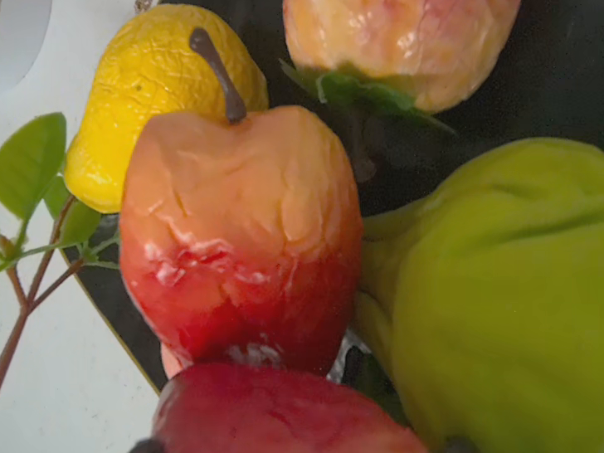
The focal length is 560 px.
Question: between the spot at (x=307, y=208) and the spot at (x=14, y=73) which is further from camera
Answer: Looks like the spot at (x=14, y=73).

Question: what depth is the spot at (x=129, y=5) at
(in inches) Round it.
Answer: It's about 9 inches away.

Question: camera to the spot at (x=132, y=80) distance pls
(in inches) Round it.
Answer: Roughly 6 inches from the viewpoint.

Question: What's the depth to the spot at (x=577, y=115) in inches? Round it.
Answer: Around 5 inches.

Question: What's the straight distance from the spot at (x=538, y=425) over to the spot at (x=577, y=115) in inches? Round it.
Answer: approx 3 inches

